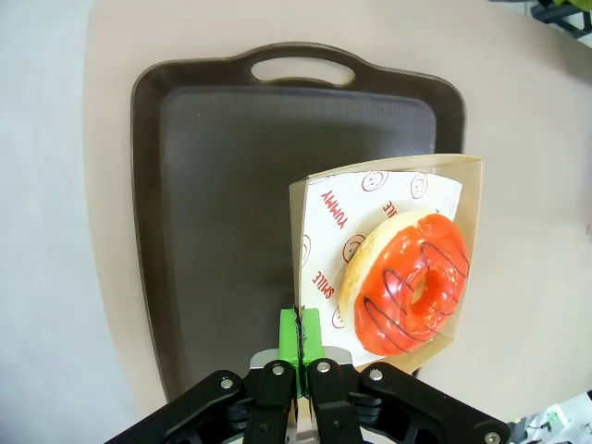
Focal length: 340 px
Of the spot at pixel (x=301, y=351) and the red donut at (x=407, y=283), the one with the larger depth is the red donut at (x=407, y=283).
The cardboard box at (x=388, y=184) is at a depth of 15.9 cm.
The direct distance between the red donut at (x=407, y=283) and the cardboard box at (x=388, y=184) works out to 5.2 cm.
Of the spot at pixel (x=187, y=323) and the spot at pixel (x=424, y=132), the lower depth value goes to the spot at pixel (x=424, y=132).
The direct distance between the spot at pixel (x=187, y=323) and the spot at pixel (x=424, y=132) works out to 30.1 cm.
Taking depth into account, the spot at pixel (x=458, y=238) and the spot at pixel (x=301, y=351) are 11.2 cm apart.
